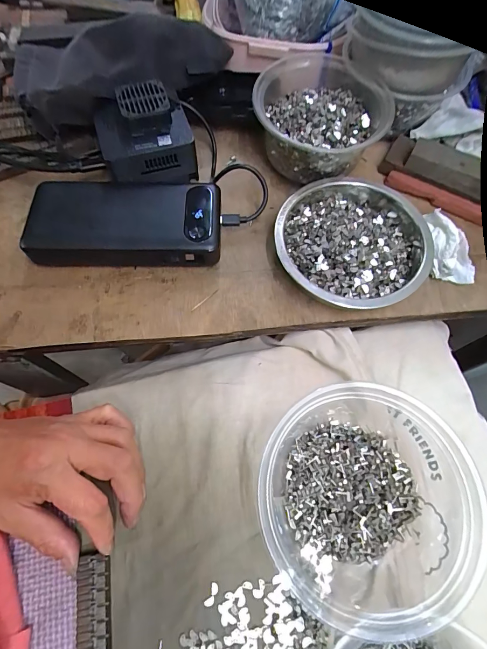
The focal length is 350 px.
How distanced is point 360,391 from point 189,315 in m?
0.138

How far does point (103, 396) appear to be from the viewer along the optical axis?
0.286 m

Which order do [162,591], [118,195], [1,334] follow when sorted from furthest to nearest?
[118,195], [1,334], [162,591]

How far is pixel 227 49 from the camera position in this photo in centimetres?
32.9

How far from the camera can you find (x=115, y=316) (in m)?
0.274

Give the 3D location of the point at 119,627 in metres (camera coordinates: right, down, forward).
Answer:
(-0.077, 0.190, 0.218)

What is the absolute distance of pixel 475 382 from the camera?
52.3 centimetres

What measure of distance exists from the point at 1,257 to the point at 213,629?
32.1 centimetres

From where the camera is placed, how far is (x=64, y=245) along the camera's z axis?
272mm

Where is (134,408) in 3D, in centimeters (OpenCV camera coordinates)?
(-8.7, 6.7, 27.9)

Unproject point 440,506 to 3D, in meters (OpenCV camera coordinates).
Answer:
(0.148, 0.136, 0.261)

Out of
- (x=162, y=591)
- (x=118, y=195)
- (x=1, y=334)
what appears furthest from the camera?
(x=118, y=195)

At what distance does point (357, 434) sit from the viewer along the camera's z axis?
0.267 meters

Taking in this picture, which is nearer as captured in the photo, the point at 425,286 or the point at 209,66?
the point at 425,286

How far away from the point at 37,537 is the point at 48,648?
2.66 inches

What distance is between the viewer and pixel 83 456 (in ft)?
0.729

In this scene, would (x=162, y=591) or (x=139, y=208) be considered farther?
(x=139, y=208)

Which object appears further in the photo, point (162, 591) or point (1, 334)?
point (1, 334)

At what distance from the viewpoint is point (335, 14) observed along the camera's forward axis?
0.329m

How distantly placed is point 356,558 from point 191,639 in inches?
4.64

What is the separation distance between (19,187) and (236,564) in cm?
36.6

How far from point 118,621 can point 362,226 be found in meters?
0.323

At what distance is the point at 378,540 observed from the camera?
24.0cm
